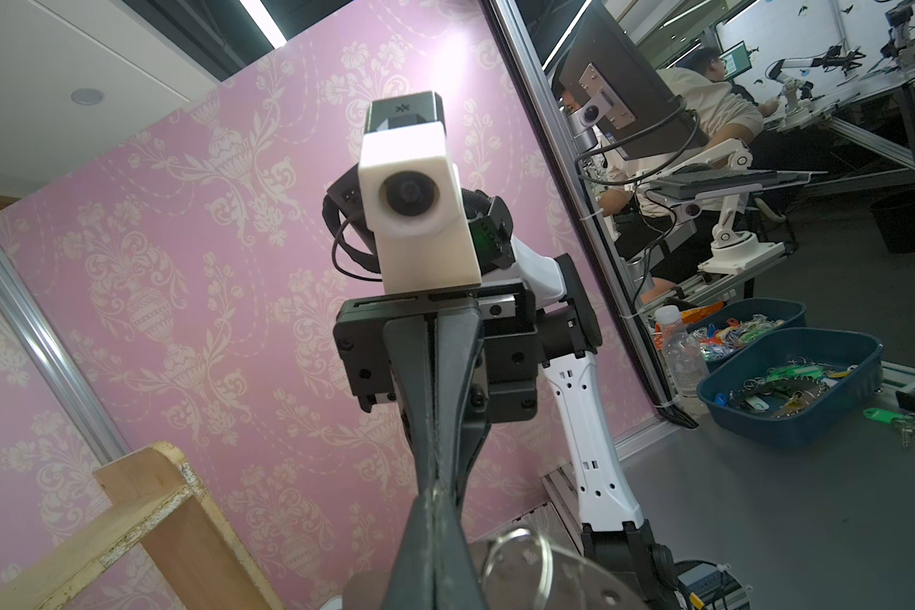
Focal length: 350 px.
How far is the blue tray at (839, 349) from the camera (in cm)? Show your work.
True size ≈ 20.0 cm
Edges: (766, 335), (829, 427)
Apparent size = √((829 − 766)² + (427 − 335)²) = 112 px
Distance from the camera = focal length × true size / apparent size = 350 × 20.0 / 112 = 62.5 cm
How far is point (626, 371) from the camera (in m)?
0.726
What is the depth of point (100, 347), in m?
0.679
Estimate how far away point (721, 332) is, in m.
0.803
